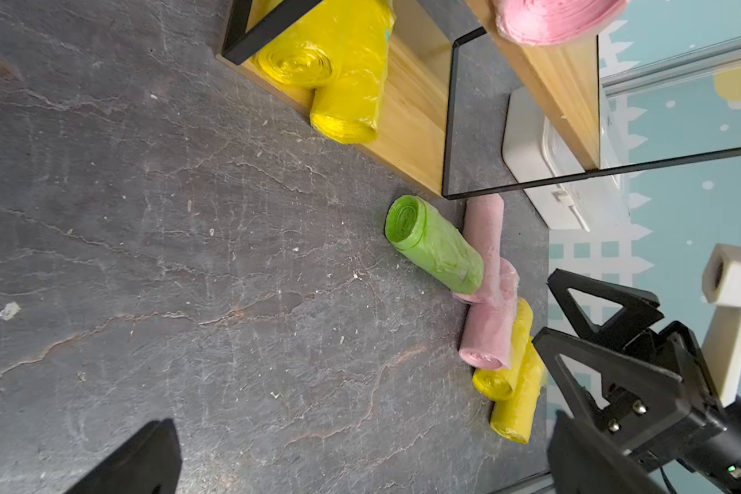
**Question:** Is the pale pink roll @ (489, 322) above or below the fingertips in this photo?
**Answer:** Above.

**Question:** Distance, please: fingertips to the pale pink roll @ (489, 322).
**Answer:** Roughly 40.0 centimetres.

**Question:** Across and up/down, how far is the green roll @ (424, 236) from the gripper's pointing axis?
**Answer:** Right by 6.4 centimetres, down by 8.7 centimetres.

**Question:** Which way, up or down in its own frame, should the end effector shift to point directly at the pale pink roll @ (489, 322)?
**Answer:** Down.

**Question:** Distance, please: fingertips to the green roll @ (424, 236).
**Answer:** Roughly 28.8 centimetres.

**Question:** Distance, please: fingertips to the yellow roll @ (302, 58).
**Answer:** Roughly 23.7 centimetres.

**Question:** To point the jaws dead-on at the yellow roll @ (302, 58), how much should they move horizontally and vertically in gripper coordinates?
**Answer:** Left by 3.9 centimetres, up by 6.6 centimetres.

